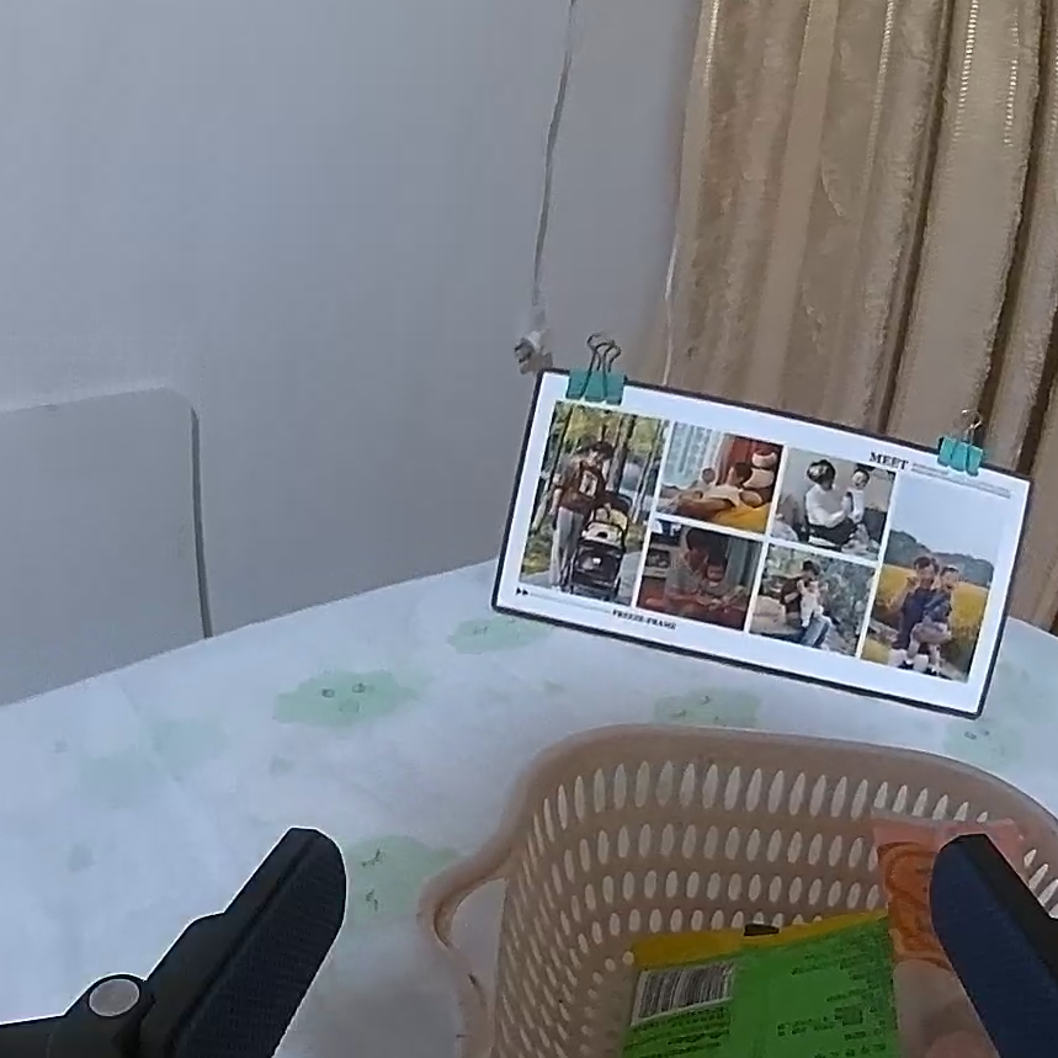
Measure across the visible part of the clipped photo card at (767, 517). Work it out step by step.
Actual size ≈ 14.1 cm
Edge pixels: (735, 661), (790, 416)
Size in pixels = √((790 - 735)² + (661 - 416)²) = 251 px
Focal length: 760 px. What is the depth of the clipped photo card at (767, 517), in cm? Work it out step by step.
Distance = focal length · actual size / size in pixels = 760 · 14.1 / 251 = 42.7 cm
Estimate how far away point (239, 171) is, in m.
0.602
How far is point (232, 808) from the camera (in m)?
0.247
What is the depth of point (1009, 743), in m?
0.388
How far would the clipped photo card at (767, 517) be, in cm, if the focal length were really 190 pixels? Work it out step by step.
Distance = focal length · actual size / size in pixels = 190 · 14.1 / 251 = 10.7 cm
